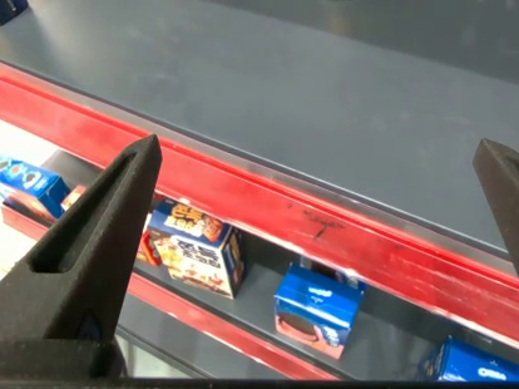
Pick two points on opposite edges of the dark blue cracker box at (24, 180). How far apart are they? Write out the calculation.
Real size ≈ 6.4 cm
Edges: (14, 201), (31, 166)
Size in the image = √((31 − 14)² + (201 − 166)²) = 39 px
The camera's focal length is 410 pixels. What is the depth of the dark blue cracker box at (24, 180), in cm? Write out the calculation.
Distance from the camera = focal length × real size / size in the image = 410 × 6.4 / 39 = 67.3 cm
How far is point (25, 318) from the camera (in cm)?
6.8
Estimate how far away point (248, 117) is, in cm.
29.7
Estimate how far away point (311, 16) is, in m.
0.371
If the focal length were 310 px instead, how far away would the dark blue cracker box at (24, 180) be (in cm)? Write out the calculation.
Distance from the camera = focal length × real size / size in the image = 310 × 6.4 / 39 = 50.9 cm
